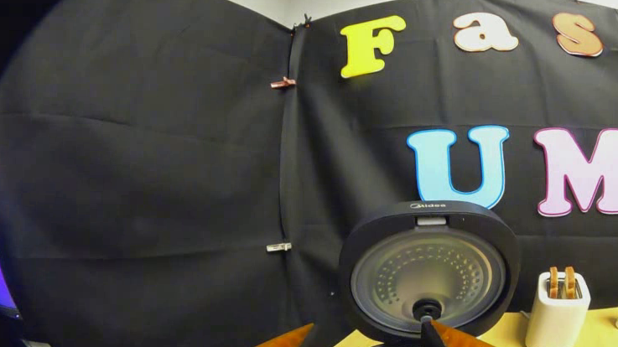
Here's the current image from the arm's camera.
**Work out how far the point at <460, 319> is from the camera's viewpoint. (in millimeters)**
Roughly 277 mm.

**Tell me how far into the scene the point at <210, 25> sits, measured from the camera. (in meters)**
It's 0.832 m away.

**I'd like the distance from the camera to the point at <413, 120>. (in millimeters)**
I'd say 829 mm.

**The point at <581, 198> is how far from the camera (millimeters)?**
Estimated at 468 mm.

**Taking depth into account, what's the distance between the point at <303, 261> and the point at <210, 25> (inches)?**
About 43.7 in apart.

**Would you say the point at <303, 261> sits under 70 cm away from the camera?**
no

